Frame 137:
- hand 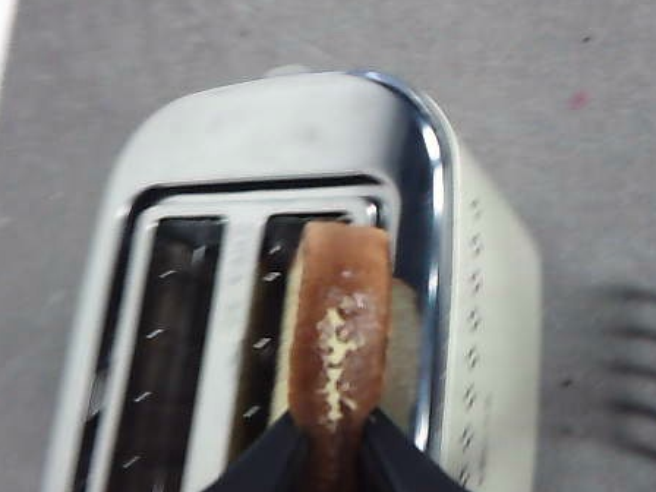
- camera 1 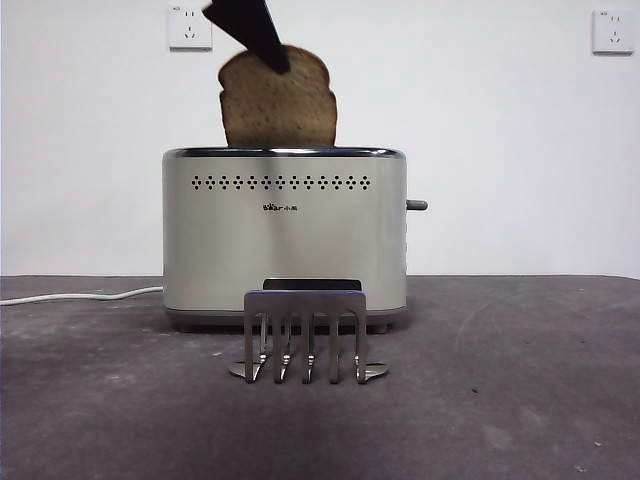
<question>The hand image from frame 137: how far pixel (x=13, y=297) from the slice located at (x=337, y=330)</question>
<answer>About 53.5 cm apart.</answer>
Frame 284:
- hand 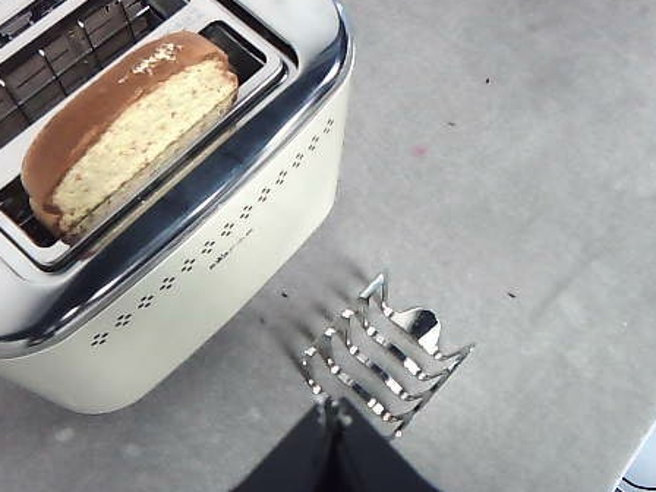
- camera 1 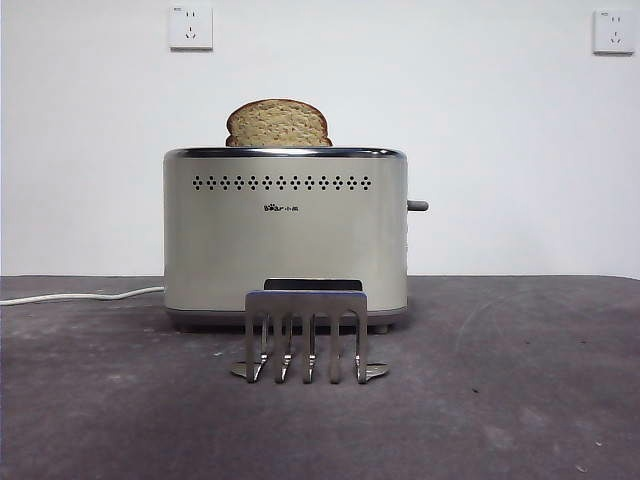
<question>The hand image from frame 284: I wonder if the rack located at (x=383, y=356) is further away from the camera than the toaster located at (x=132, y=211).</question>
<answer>yep</answer>
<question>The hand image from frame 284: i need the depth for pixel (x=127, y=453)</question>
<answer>The camera is 43.2 cm from pixel (x=127, y=453).</answer>
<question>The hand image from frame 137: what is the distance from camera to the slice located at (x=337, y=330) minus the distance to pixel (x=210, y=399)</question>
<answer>Looks like -12.7 cm.</answer>
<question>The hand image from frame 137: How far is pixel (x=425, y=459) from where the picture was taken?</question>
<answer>Pixel (x=425, y=459) sits about 10.1 cm away.</answer>
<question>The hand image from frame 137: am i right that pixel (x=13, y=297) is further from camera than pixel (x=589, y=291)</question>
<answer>yep</answer>
